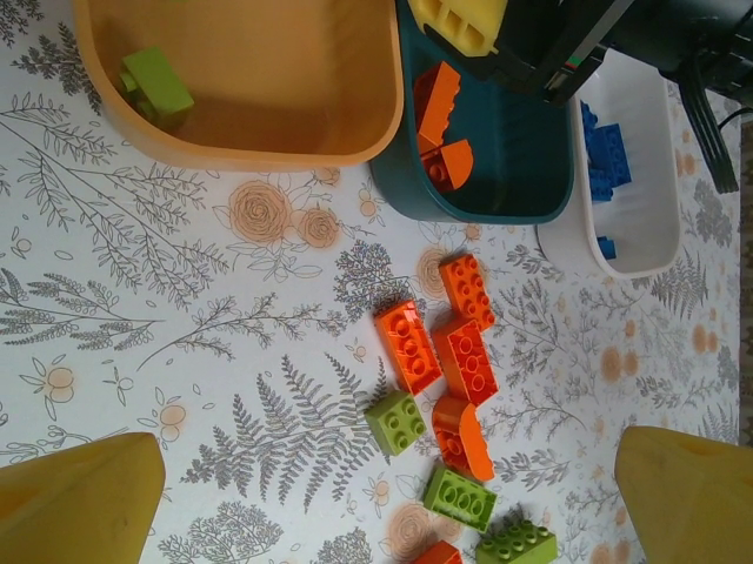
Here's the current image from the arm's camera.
To slide the orange brick at (401, 329) horizontally in the image until it touches the lime green studded plastic brick at (526, 543), which way does the orange brick at (401, 329) move, right or left?
right
If the image were rotated 180 degrees, which side of the lime green studded plastic brick at (526, 543) would the orange brick at (401, 329) be on, left or right?
right
If you had to point to where the teal bowl at (519, 185) is, would you point left or right of centre?
right
